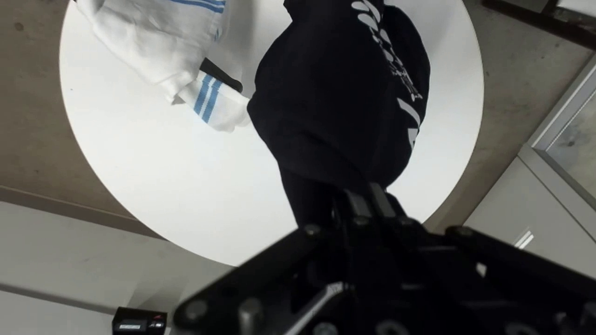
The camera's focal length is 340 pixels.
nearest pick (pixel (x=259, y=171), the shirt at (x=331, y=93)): The shirt at (x=331, y=93).
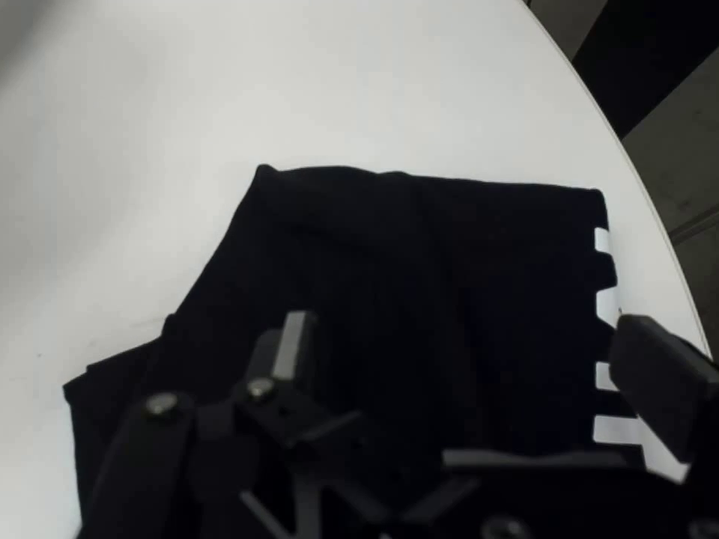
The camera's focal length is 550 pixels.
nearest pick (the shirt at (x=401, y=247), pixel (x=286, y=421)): Pixel (x=286, y=421).
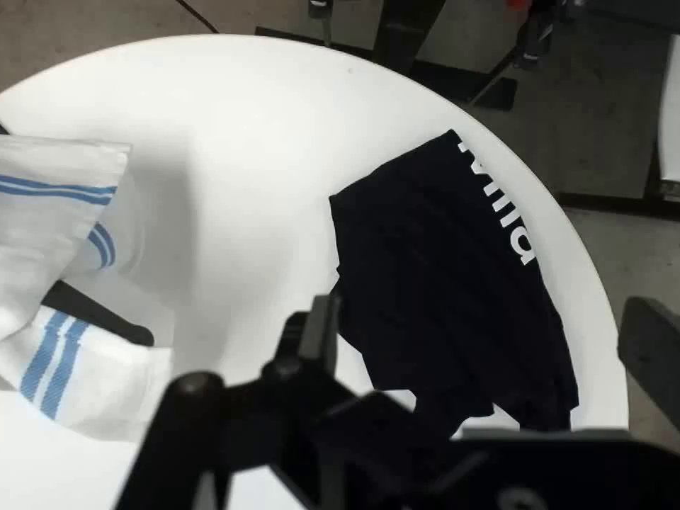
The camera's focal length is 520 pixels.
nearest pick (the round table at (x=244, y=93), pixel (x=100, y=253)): Pixel (x=100, y=253).
